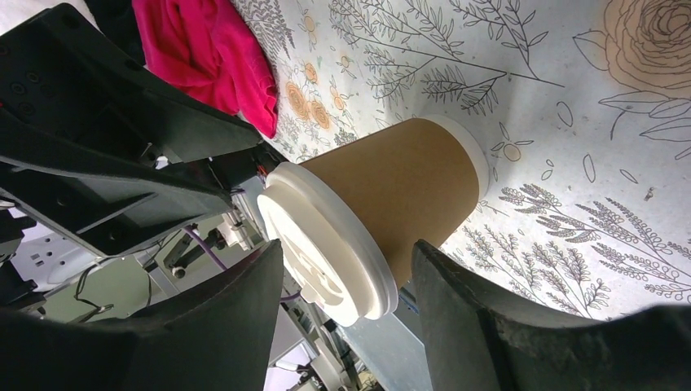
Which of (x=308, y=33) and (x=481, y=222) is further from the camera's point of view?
(x=308, y=33)

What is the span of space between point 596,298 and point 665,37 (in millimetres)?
123

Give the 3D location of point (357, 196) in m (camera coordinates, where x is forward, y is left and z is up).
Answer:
(0.145, -0.003, 0.001)

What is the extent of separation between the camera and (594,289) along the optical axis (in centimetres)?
17.2

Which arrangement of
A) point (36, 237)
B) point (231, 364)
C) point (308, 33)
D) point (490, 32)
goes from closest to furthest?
point (231, 364)
point (490, 32)
point (308, 33)
point (36, 237)

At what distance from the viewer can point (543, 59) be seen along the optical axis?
0.134 m

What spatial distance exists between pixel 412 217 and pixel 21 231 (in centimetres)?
29.1

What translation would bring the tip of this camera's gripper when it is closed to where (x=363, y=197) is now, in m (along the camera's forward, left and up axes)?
(-0.003, -0.007, 0.019)

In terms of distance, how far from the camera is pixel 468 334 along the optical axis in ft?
0.252

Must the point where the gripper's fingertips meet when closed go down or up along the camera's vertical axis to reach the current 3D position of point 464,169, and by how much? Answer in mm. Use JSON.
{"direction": "up", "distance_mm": 34}

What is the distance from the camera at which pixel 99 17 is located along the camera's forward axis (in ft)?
1.398

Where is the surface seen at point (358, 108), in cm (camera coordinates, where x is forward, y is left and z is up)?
(26.2, -0.7, 6.7)

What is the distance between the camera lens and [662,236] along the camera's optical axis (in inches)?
5.22

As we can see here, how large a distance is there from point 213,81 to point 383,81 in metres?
0.311

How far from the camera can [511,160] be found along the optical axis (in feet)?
0.567

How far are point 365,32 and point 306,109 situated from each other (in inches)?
5.44

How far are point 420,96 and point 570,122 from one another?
8.4cm

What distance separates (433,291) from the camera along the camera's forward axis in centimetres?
10.8

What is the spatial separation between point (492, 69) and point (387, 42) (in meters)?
0.069

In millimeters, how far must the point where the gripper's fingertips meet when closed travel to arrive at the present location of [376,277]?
21

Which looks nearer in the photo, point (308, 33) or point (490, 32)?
point (490, 32)

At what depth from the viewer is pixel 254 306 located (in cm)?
10.2

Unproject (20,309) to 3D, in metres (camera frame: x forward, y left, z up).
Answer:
(0.421, 0.396, -0.133)

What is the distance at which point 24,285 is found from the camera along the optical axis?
426 mm

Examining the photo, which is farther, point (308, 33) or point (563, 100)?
point (308, 33)

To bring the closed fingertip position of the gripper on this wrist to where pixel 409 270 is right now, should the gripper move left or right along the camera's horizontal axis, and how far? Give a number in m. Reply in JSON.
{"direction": "right", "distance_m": 0.027}

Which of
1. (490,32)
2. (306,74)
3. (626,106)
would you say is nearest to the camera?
(626,106)
